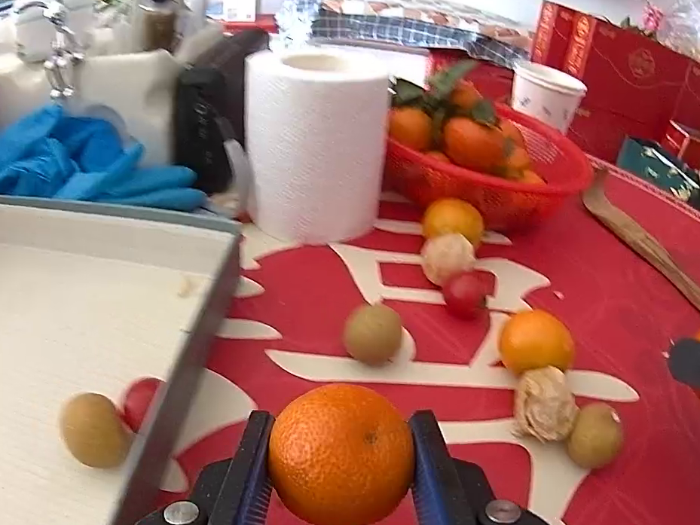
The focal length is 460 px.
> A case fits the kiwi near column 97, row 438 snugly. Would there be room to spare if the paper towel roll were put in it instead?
no
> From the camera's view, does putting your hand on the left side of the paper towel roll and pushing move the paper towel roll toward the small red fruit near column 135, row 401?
no
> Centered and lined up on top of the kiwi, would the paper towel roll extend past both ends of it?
yes
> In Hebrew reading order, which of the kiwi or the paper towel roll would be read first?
the paper towel roll
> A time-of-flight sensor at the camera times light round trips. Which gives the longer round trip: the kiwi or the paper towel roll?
the paper towel roll
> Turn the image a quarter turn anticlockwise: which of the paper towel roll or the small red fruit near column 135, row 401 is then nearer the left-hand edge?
the paper towel roll
